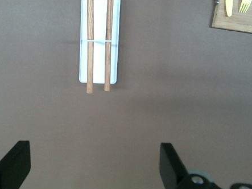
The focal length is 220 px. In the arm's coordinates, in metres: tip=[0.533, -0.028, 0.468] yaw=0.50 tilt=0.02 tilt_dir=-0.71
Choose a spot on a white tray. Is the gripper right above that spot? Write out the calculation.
White tray: at (100, 39)
Going straight down, the gripper lands at: (104, 81)
Gap right in the image ~ -0.008 m
Gap up in the image ~ 0.104 m
Image right, in the arm's axes = (cos(yaw), sin(yaw)) = (cos(0.50), sin(0.50)) = (0.878, 0.479)
Image up, in the arm's axes = (-sin(yaw), cos(yaw)) = (-0.479, 0.878)
Move = gap right * image right + gap up * image up = -0.008 * (0.878, 0.479) + 0.104 * (-0.479, 0.878) = (-0.057, 0.087) m
New position = tip + move = (0.533, -0.028) + (-0.057, 0.087) = (0.476, 0.059) m
Distance to move = sqrt((-0.057)**2 + 0.087**2) = 0.104 m
Lined up (within 0.02 m)? 0.104 >= 0.02, so no
